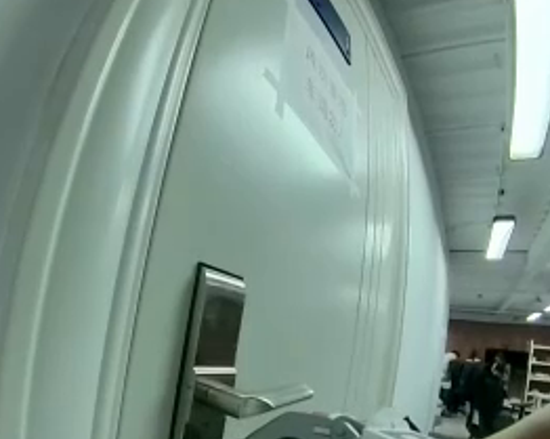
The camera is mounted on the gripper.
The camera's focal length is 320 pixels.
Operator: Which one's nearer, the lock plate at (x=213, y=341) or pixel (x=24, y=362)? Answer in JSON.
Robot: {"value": "pixel (x=24, y=362)"}
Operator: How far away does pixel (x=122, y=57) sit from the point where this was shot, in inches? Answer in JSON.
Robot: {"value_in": 8.6}
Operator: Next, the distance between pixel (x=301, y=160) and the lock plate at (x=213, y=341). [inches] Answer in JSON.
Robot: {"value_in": 12.4}
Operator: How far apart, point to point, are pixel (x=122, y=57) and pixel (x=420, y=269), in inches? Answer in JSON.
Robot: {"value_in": 61.7}
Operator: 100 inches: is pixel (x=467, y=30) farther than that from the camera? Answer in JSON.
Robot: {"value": false}
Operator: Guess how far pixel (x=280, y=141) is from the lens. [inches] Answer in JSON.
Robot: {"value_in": 17.8}
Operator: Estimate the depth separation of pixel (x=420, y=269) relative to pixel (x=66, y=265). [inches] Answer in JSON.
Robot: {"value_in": 52.6}
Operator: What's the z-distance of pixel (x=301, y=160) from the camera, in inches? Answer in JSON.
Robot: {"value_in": 19.8}
